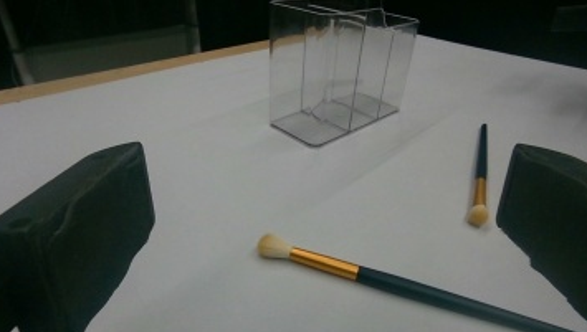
Q1. Say the depth of the spot at (104, 275). Measure in cm.
A1. 6.9

Q2. In three-dimensional space, how far apart are the spot at (104, 275) and the spot at (47, 73) (cm)?
A2. 184.7

Q3. Tell me the distance from the viewpoint to the spot at (47, 73). Measure in cm.
A3. 155.3

Q4. Depth-wise, which is further back, the spot at (179, 94) or the spot at (164, 228)?
A4. spot at (179, 94)

Q5. Can you tell how far the spot at (283, 192) is from the camera (cm)?
A5. 24.1

